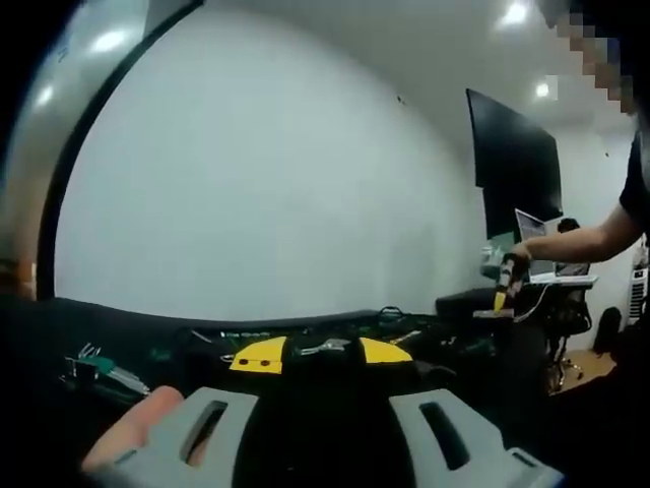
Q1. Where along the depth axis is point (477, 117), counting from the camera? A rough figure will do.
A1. Roughly 502mm.

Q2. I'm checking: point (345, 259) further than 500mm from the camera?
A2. Yes.

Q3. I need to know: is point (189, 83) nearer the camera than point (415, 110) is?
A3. Yes.

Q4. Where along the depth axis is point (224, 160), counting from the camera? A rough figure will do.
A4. Roughly 597mm.

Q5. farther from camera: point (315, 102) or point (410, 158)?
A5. Point (410, 158).

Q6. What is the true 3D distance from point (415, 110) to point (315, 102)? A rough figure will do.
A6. Roughly 1163mm.

